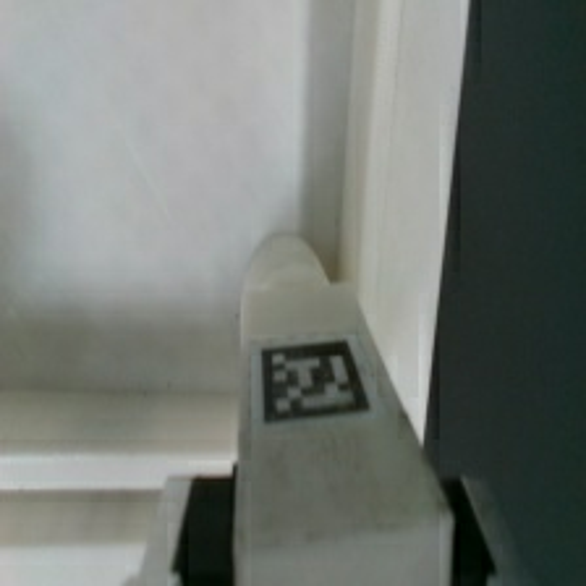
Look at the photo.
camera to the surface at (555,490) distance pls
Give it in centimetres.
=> The surface at (555,490) sits about 18.8 cm away.
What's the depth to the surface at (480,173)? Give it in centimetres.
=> I'd estimate 15.7 cm.
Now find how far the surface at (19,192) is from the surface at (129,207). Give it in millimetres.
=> Around 32 mm, point to point.
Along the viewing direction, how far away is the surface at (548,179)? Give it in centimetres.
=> It's 16.2 cm away.
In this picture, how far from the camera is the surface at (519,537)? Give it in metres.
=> It's 0.188 m away.
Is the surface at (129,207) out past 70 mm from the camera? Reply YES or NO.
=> YES
